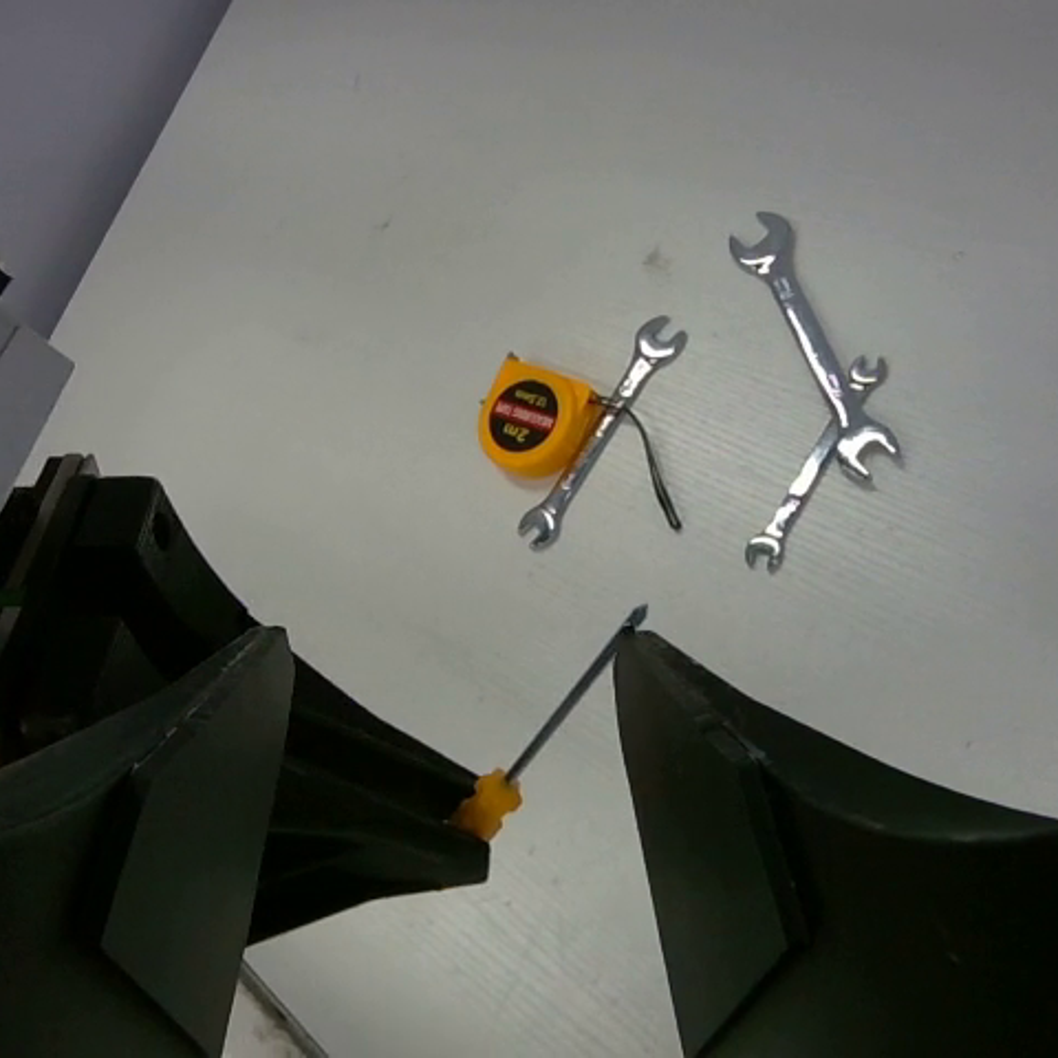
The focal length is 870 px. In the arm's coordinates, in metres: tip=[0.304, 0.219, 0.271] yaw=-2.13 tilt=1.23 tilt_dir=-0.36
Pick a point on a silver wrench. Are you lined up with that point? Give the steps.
Silver wrench: at (605, 430)
Where the gripper would land if it went straight down: (756, 749)
Gap right in the image ≈ -0.057 m
Gap up in the image ≈ 0.160 m
Image right, in the arm's axes = (cos(yaw), sin(yaw)) = (cos(-2.13), sin(-2.13)) = (-0.531, -0.848)
Image up, in the arm's axes = (-sin(yaw), cos(yaw)) = (0.848, -0.531)
Move = gap right × image right + gap up × image up = -0.057 × (-0.531, -0.848) + 0.160 × (0.848, -0.531) = (0.166, -0.037) m
New position = tip + move = (0.304, 0.219) + (0.166, -0.037) = (0.470, 0.182) m
Distance to move = √(0.166² + (-0.037)²) = 0.170 m
Lined up (within 0.02 m)? 0.170 ≥ 0.02, so no
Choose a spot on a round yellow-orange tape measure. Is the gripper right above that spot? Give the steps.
Round yellow-orange tape measure: at (534, 417)
Where the gripper would land if it went straight down: (756, 749)
Gap right in the image ≈ -0.086 m
Gap up in the image ≈ 0.166 m
Image right, in the arm's axes = (cos(yaw), sin(yaw)) = (cos(-2.13), sin(-2.13)) = (-0.531, -0.848)
Image up, in the arm's axes = (-sin(yaw), cos(yaw)) = (0.848, -0.531)
Move = gap right × image right + gap up × image up = -0.086 × (-0.531, -0.848) + 0.166 × (0.848, -0.531) = (0.186, -0.015) m
New position = tip + move = (0.304, 0.219) + (0.186, -0.015) = (0.490, 0.204) m
Distance to move = √(0.186² + (-0.015)²) = 0.187 m
Lined up (within 0.02 m)? 0.187 ≥ 0.02, so no
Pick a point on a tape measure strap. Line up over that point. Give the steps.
Tape measure strap: at (655, 477)
Where the gripper would land if it went straight down: (756, 749)
Gap right in the image ≈ -0.031 m
Gap up in the image ≈ 0.129 m
Image right, in the arm's axes = (cos(yaw), sin(yaw)) = (cos(-2.13), sin(-2.13)) = (-0.531, -0.848)
Image up, in the arm's axes = (-sin(yaw), cos(yaw)) = (0.848, -0.531)
Move = gap right × image right + gap up × image up = -0.031 × (-0.531, -0.848) + 0.129 × (0.848, -0.531) = (0.126, -0.042) m
New position = tip + move = (0.304, 0.219) + (0.126, -0.042) = (0.430, 0.177) m
Distance to move = √(0.126² + (-0.042)²) = 0.133 m
Already lined up (within 0.02 m)? 0.133 ≥ 0.02, so no
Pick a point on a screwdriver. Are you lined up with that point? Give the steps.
Screwdriver: at (490, 801)
Where the gripper would land if it went straight down: (756, 749)
Gap right in the image ≈ -0.024 m
Gap up in the image ≈ -0.024 m
Image right, in the arm's axes = (cos(yaw), sin(yaw)) = (cos(-2.13), sin(-2.13)) = (-0.531, -0.848)
Image up, in the arm's axes = (-sin(yaw), cos(yaw)) = (0.848, -0.531)
Move = gap right × image right + gap up × image up = -0.024 × (-0.531, -0.848) + (-0.024) × (0.848, -0.531) = (-0.008, 0.033) m
New position = tip + move = (0.304, 0.219) + (-0.008, 0.033) = (0.296, 0.252) m
Distance to move = √((-0.008)² + 0.033²) = 0.034 m
Lined up (within 0.02 m)? 0.034 ≥ 0.02, so no
